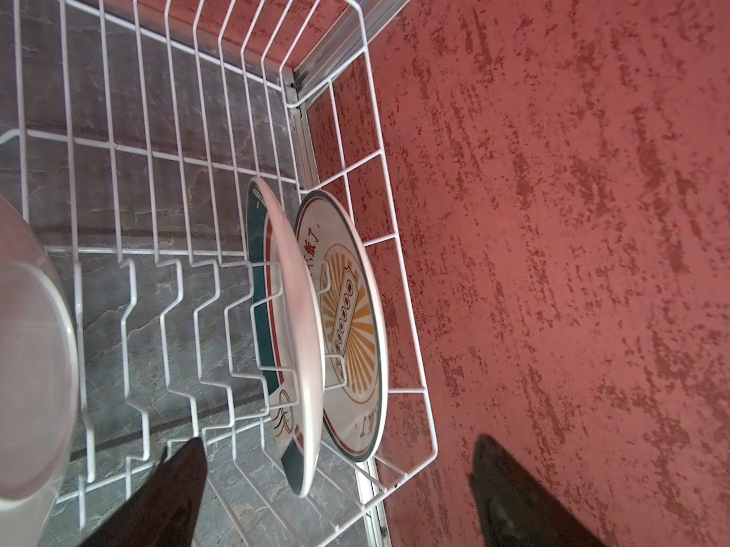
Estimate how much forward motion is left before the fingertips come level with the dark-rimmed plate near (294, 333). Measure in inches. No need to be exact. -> 2
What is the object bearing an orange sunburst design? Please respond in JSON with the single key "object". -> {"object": "plate"}
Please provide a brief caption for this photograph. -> Plates in a white wire dish rack
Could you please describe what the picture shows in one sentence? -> Two decorated plates stand upright in a white wire dish rack, with a white, rounded piece of dishware at the left and a mottled red surface at the right.
